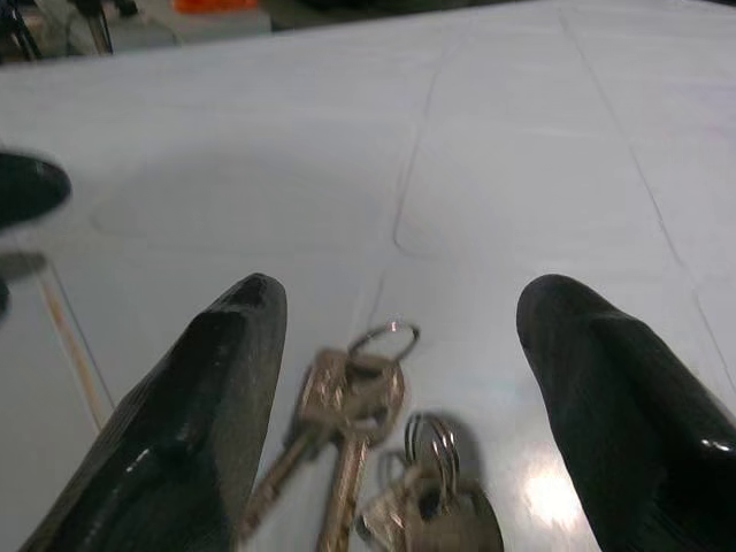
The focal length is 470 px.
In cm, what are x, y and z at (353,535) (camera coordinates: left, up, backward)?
(0.3, -5.5, -9.7)

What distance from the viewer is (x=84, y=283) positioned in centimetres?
14.7

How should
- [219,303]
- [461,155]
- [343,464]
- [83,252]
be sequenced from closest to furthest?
[219,303] < [343,464] < [83,252] < [461,155]

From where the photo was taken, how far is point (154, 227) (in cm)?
17.0

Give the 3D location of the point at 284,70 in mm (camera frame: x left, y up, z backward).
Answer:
(53, 123, -292)

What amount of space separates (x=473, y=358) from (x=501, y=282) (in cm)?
3.7

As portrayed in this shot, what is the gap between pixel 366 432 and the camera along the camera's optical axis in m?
0.11

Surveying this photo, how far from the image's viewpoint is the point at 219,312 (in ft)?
0.25

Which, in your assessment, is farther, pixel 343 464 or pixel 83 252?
pixel 83 252

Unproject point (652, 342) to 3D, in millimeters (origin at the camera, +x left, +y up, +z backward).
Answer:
(-41, -11, -68)

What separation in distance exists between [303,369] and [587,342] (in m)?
0.08

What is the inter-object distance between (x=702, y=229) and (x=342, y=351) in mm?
162

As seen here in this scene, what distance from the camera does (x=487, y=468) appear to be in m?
0.11

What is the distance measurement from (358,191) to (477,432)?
11.3cm

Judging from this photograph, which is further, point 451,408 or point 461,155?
point 461,155

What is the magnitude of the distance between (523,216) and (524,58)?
0.21 metres

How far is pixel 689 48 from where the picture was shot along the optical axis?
15.53 inches

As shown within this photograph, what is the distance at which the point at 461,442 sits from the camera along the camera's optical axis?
11.5 cm

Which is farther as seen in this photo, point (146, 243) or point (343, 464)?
point (146, 243)

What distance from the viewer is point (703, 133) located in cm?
26.5

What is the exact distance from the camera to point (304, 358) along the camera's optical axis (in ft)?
0.43

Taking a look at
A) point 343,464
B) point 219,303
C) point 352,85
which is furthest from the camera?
point 352,85

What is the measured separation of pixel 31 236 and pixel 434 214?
0.14 metres
